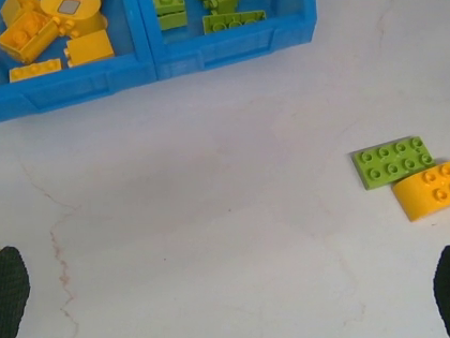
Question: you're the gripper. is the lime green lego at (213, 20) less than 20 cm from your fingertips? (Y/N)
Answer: N.

